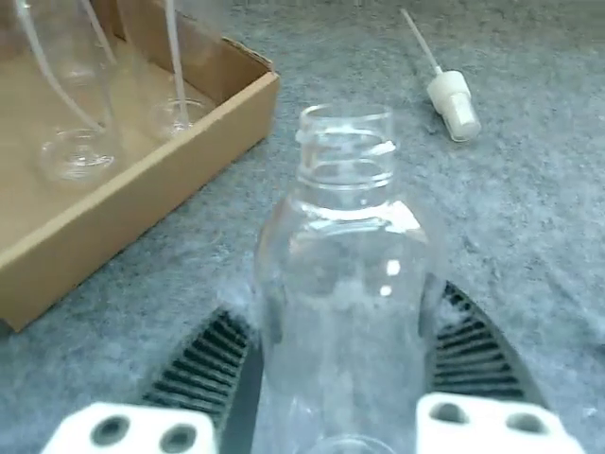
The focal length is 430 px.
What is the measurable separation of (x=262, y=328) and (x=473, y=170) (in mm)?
182

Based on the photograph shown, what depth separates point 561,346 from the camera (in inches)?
7.57

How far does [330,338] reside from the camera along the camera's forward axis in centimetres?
11.0

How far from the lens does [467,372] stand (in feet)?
0.298

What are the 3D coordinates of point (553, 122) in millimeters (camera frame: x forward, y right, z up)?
(285, 167, 70)

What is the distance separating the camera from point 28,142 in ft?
0.702

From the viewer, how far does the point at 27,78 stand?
0.239m

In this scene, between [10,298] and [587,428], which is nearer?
[10,298]

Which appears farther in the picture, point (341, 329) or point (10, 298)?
point (10, 298)

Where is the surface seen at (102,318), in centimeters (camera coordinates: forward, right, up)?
(17.1, -8.0, -3.6)

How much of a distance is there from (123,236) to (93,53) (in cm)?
13.5

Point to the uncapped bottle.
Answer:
(345,236)

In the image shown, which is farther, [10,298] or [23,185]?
[23,185]

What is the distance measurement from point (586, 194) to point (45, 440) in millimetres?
289

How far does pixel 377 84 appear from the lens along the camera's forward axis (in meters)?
0.282

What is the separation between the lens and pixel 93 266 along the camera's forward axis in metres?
0.174

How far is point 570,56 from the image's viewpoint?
33.7 centimetres

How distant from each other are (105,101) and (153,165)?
9.9 centimetres
